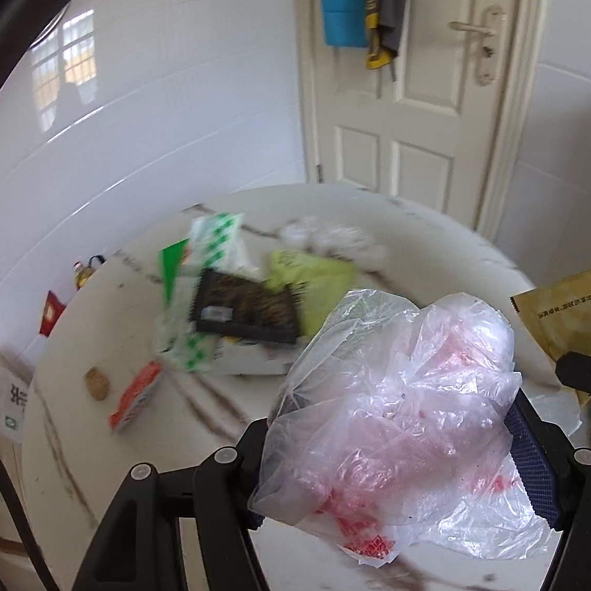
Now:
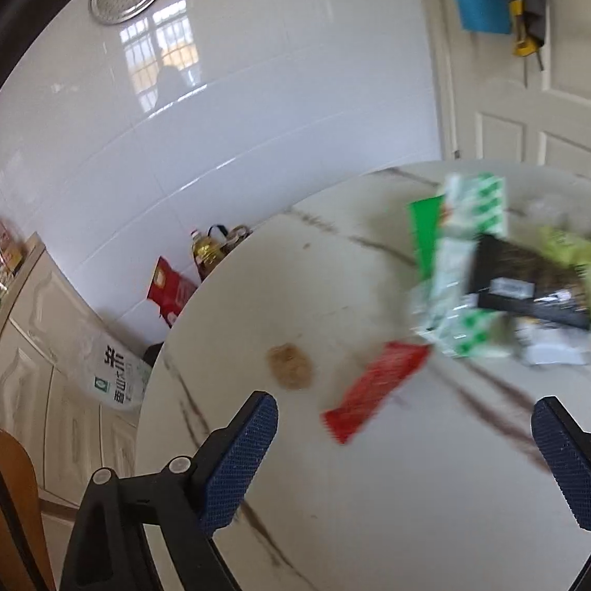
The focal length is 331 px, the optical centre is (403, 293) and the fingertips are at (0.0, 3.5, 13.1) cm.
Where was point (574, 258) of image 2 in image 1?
[297, 277]
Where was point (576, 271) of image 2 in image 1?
[292, 290]
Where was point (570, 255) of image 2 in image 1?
[295, 275]
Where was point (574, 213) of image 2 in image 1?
[318, 233]
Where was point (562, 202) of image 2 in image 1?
[315, 222]
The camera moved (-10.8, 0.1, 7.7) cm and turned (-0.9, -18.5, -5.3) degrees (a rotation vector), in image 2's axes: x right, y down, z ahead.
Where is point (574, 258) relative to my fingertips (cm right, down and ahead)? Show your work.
Same point in image 1: (297, 277)
Lens distortion: too large to triangulate
Depth ≈ 20.4 cm
Right of the camera ≈ 11.7 cm
Down from the camera ≈ -2.4 cm
Offset = (right, down, depth) - fingertips = (11.7, -2.4, 20.4) - (0.0, 3.5, 13.1) = (11.7, -5.9, 7.3) cm
Between the fingers? no
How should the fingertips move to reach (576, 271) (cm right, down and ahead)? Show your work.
Same point in image 1: (292, 290)
Lens distortion: too large to triangulate
Depth ≈ 19.6 cm
Right of the camera ≈ 11.4 cm
Down from the camera ≈ -1.5 cm
Offset = (right, down, depth) - fingertips = (11.4, -1.5, 19.6) - (0.0, 3.5, 13.1) = (11.4, -5.0, 6.5) cm
Between the fingers? no
